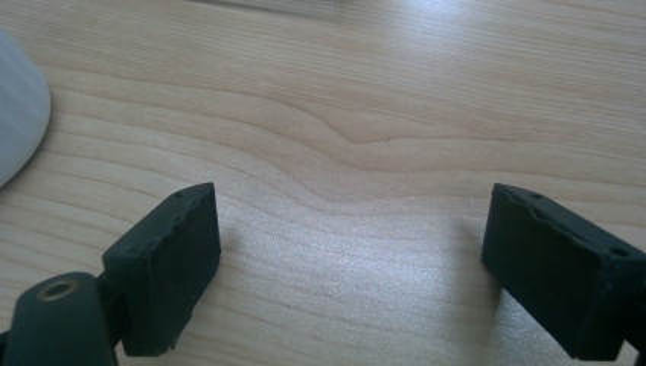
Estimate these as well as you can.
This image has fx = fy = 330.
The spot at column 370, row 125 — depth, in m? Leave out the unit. 0.126
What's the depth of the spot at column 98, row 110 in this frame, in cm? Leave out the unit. 13.0
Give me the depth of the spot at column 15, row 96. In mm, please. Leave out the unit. 108
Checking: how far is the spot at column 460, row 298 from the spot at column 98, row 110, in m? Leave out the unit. 0.147
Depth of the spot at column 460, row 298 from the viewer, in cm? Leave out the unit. 9.7
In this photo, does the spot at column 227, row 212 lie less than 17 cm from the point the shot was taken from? Yes.
